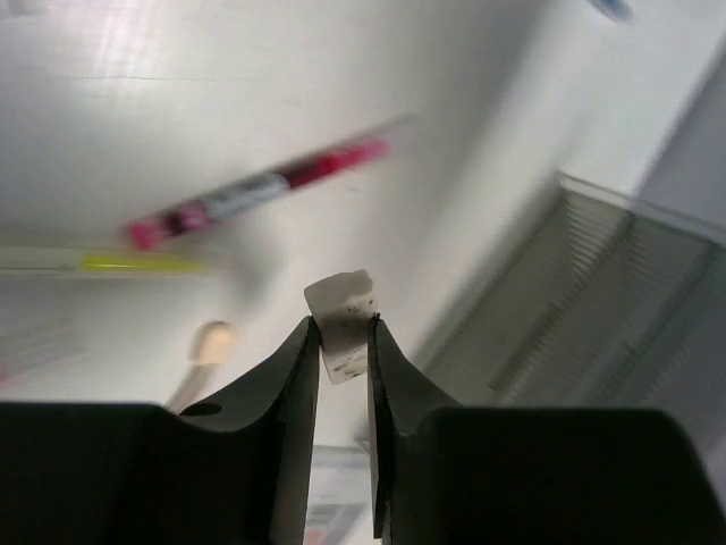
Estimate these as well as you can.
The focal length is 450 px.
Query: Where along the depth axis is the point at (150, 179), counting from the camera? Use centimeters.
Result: 15.0 cm
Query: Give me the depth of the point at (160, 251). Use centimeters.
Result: 16.2 cm
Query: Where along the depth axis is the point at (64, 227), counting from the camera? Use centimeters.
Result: 14.0 cm
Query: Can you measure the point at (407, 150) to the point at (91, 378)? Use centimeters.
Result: 17.1 cm
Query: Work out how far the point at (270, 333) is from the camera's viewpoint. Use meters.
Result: 0.219 m
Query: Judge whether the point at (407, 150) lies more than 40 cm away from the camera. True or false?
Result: false
